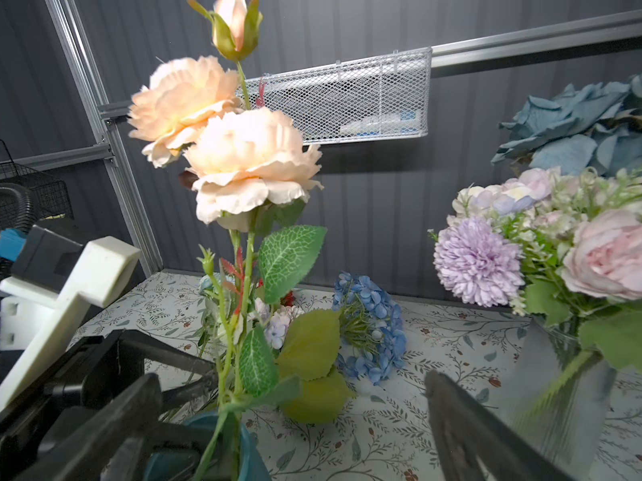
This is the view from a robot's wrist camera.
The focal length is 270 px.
The distance from the camera to pixel <72, 34> is 59.4 centimeters.
The distance between the lens and pixel <132, 55> is 60.1 centimeters.
Between pixel <477, 140> and pixel <81, 258>, the one that comes first in depth is pixel <81, 258>.
Of the pair pixel <32, 73> and pixel <492, 302>, the one farther out is pixel <32, 73>.
